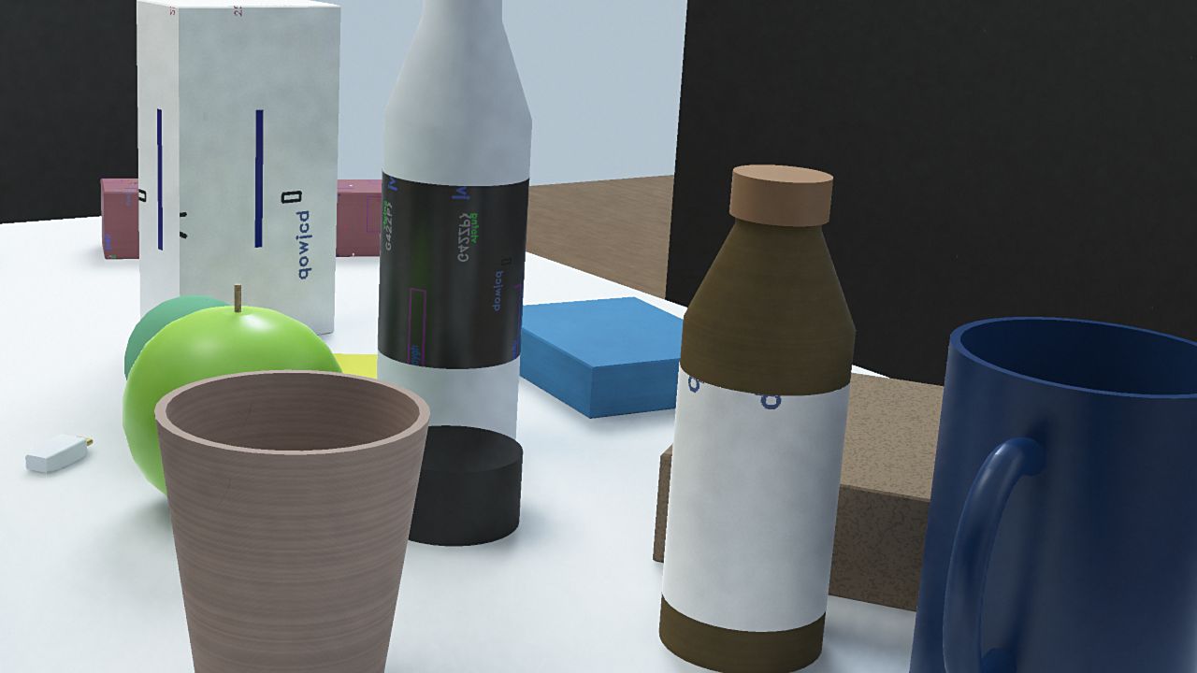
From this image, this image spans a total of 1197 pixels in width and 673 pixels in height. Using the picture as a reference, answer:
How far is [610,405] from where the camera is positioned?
74.9cm

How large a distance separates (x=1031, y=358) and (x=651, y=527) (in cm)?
17.0

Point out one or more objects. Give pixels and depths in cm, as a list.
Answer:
- mug (1068,507): 44.9 cm
- cap (467,487): 59.0 cm

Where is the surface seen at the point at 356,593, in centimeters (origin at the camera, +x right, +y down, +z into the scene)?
(-6.6, 7.0, 45.4)

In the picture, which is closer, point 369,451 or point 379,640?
point 369,451

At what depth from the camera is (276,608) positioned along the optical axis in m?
0.447

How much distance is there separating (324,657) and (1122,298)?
30.35 inches

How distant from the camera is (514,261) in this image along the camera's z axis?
67.3 centimetres

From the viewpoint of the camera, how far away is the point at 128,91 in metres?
1.296

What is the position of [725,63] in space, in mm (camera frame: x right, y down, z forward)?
(104, -224, 1359)

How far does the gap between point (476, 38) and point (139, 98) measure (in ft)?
0.725

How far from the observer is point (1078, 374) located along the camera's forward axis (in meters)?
0.519

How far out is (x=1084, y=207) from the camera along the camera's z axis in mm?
1107

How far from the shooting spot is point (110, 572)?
556 millimetres

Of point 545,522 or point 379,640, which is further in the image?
point 545,522

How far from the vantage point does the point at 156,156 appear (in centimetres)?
78.5
